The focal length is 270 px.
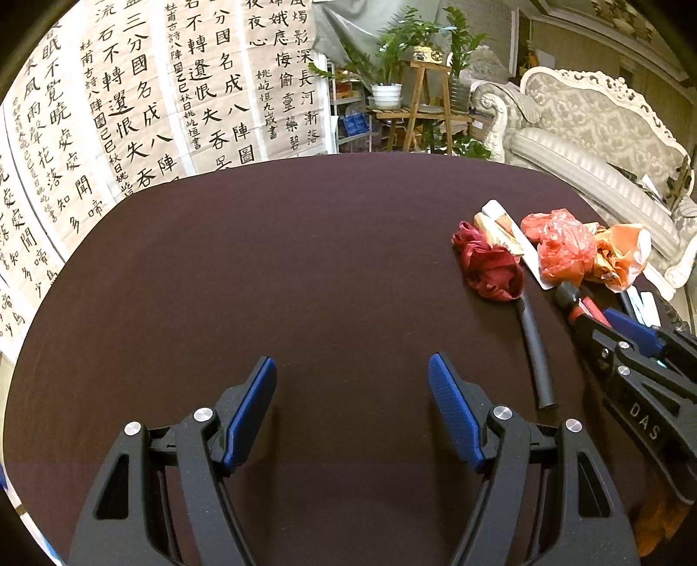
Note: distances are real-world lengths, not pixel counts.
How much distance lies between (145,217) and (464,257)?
367mm

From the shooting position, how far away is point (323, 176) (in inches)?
10.91

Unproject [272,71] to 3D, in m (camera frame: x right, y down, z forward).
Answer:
(-0.295, -0.828, 0.708)

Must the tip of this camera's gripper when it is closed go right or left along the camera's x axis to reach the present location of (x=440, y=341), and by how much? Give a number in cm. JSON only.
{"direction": "right", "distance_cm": 4.9}

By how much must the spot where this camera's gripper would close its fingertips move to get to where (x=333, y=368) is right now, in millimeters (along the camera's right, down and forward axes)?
(-9, 4, 4)

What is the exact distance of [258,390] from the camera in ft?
0.299

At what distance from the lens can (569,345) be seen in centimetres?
12.9

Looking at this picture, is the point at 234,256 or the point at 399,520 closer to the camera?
the point at 399,520

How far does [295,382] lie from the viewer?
0.424 ft

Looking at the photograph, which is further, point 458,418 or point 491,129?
point 491,129

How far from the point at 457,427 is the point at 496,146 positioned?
177.4 centimetres

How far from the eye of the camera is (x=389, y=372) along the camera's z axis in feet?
0.430

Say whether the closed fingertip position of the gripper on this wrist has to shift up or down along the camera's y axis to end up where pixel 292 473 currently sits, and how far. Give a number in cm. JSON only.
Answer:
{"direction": "down", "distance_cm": 4.7}

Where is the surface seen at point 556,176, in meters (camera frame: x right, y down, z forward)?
(1.173, -0.673, 1.093)

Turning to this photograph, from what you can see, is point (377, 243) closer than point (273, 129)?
Yes

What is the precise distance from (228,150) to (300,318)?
0.965 metres

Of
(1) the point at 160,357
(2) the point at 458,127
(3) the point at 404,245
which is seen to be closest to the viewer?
(1) the point at 160,357

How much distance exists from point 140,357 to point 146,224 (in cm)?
20.4

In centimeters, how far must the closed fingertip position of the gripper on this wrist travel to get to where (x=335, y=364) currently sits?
1.0

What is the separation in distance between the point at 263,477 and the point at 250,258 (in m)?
0.151

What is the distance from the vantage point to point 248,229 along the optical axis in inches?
8.56

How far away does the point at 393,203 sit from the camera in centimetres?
23.4

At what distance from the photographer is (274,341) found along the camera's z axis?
0.476 feet

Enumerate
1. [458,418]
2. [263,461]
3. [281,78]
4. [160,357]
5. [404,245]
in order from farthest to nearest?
[281,78], [404,245], [160,357], [263,461], [458,418]

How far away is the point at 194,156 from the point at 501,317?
1027 millimetres

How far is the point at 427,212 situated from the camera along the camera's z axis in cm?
22.3

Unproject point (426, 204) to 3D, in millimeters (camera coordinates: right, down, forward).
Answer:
(69, -82, 232)
